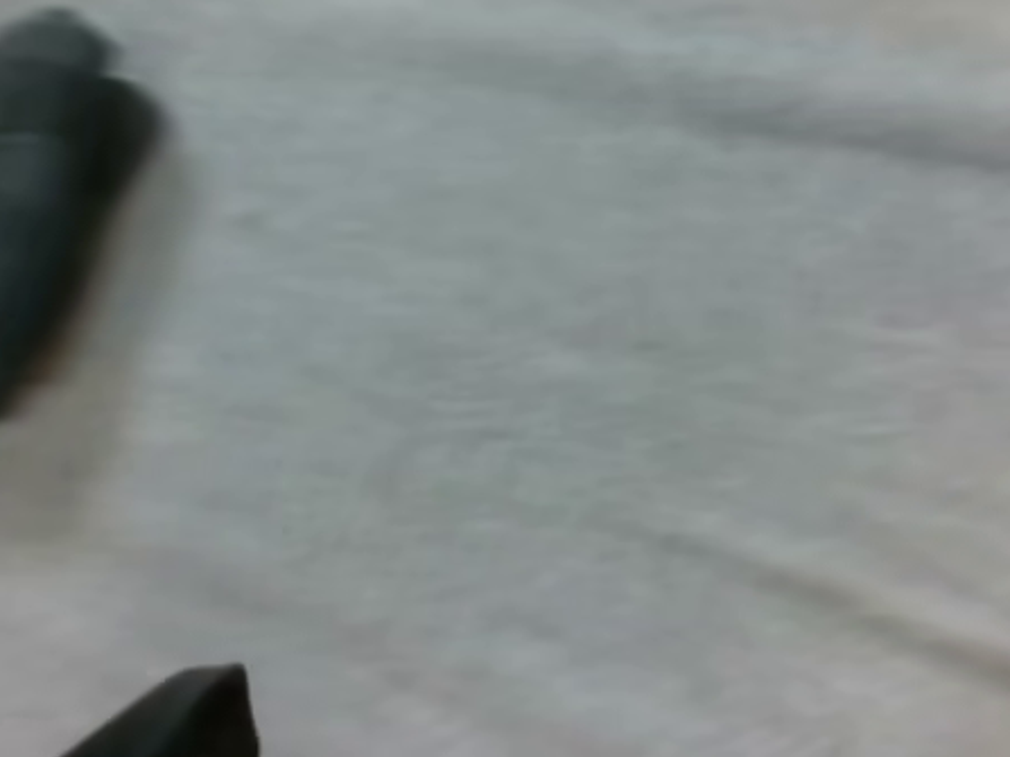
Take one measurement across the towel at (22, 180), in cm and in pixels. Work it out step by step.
Real size: about 14.4 cm
Edges: (22, 21), (22, 387)
Apparent size = 387 - 21 = 366 px
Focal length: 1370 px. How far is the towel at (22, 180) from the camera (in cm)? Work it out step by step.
Depth = focal length * real size / apparent size = 1370 * 14.4 / 366 = 53.9 cm
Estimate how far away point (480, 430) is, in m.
0.48
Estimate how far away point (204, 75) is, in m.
0.57
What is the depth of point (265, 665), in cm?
47.9
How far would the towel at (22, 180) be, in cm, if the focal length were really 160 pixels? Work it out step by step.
Depth = focal length * real size / apparent size = 160 * 14.4 / 366 = 6.3 cm
